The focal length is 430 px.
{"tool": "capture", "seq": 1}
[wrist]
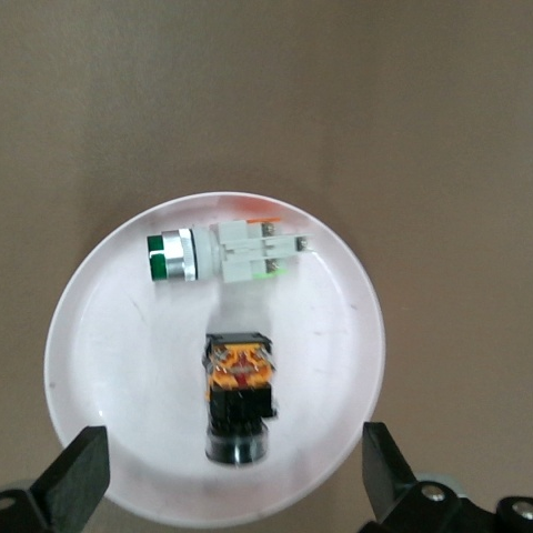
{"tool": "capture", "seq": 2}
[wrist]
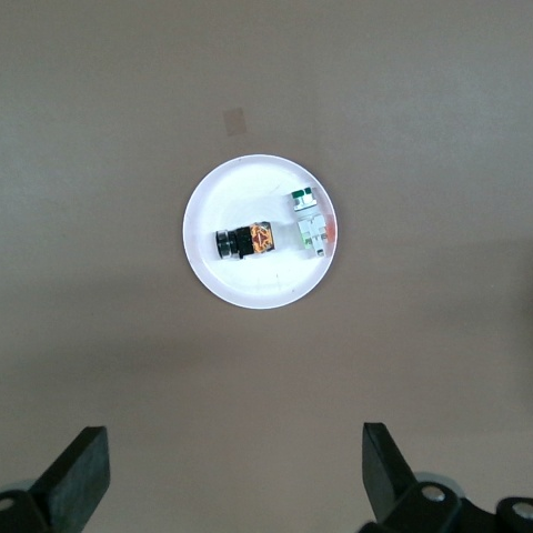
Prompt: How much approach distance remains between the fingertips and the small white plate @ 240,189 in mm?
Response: 369 millimeters

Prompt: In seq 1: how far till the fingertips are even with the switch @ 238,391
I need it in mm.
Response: 59 millimeters

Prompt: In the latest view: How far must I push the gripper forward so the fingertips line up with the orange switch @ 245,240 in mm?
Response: 350 millimeters

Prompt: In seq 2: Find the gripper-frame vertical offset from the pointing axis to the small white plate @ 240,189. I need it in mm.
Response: 129 millimeters up

